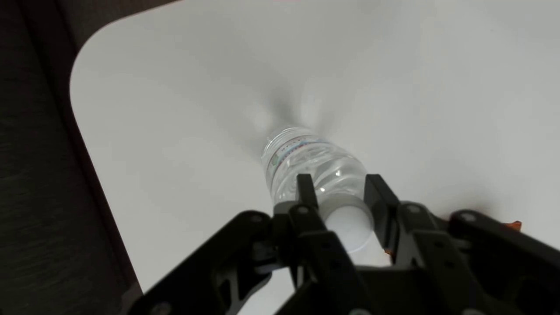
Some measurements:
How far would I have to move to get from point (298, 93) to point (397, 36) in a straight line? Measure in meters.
approx 0.116m

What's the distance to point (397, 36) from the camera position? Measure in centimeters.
Roughly 32.6cm from the viewpoint.

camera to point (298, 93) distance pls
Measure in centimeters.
Point (298, 93) sits about 33.5cm away.

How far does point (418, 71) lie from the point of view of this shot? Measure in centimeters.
I'd say 33.2cm.

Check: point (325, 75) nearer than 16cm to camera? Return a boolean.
False

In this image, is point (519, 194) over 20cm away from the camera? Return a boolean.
True

